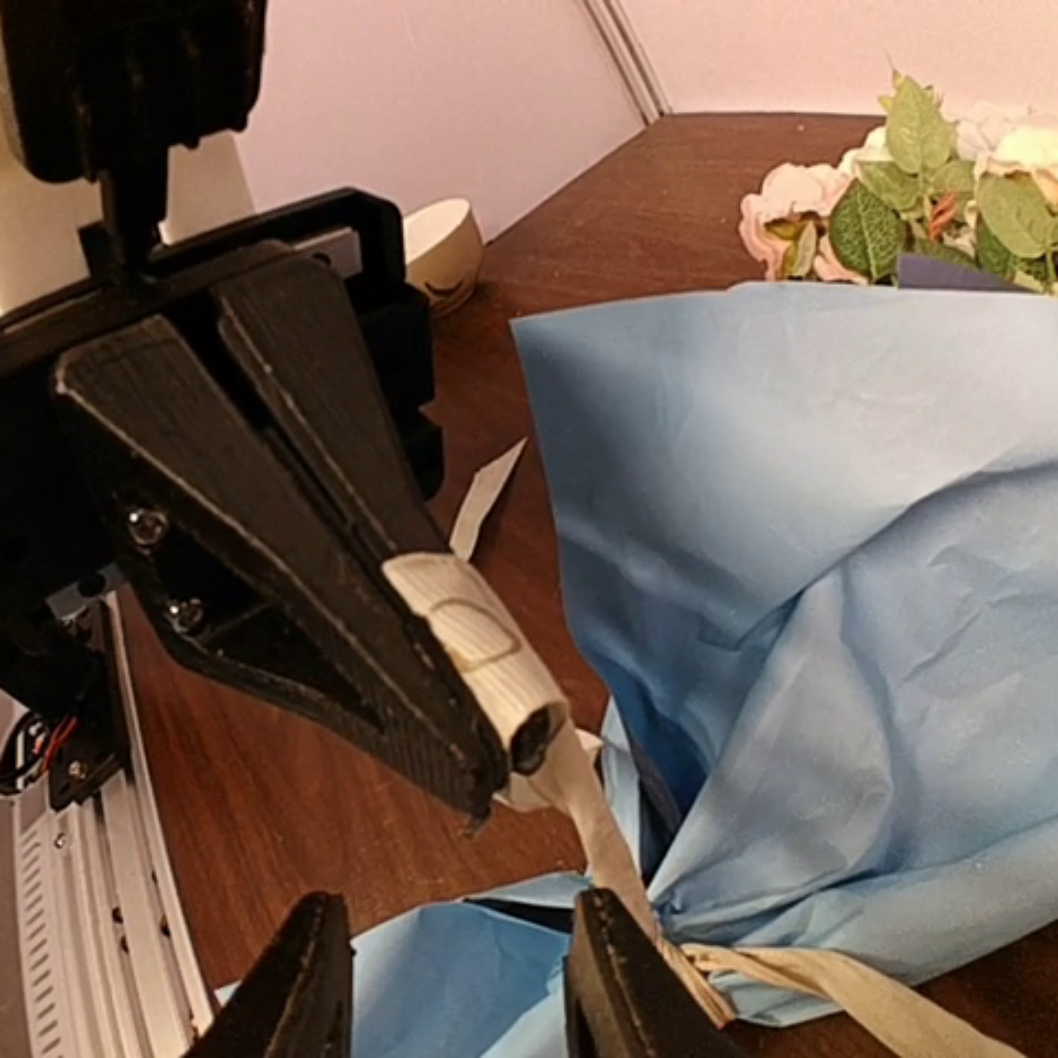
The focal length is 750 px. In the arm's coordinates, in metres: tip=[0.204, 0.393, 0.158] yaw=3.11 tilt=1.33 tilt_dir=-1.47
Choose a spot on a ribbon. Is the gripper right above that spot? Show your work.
Ribbon: at (457, 616)
Where the gripper would land: (702, 1046)
Error right in the picture ~ 0.019 m, ignoring height (the point only appears left of the landing spot because of the viewpoint)
Error up in the picture ~ 0.023 m
Picture right, in the arm's axes = (cos(yaw), sin(yaw)) = (cos(3.11), sin(3.11)) = (-1.000, 0.032)
Picture up, in the arm's axes = (-sin(yaw), cos(yaw)) = (-0.032, -1.000)
Move = error right * picture right + error up * picture up = 0.019 * (-1.000, 0.032) + 0.023 * (-0.032, -1.000) = (-0.020, -0.022) m
Goal = tip + move = (0.204, 0.393) + (-0.020, -0.022) = (0.184, 0.371) m
Length of the move = sqrt((-0.020)**2 + (-0.022)**2) = 0.030 m
Lined up (within 0.02 m)? 0.030 >= 0.02, so no
